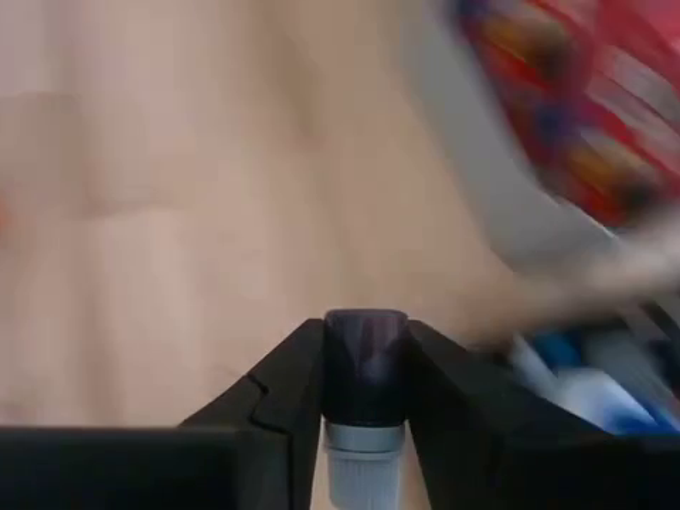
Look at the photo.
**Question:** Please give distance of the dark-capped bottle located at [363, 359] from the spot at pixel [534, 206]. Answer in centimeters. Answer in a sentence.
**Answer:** The spot at pixel [534, 206] lies at a distance from the dark-capped bottle located at [363, 359] of about 17.3cm.

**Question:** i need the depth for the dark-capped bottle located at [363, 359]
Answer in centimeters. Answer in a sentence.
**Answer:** The distance from the camera to the dark-capped bottle located at [363, 359] comes out to 9.3cm.

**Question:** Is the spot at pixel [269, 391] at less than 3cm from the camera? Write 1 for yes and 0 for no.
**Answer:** 0

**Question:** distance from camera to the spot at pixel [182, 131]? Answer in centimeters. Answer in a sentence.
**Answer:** The z-distance from the camera to the spot at pixel [182, 131] is 25.4cm.

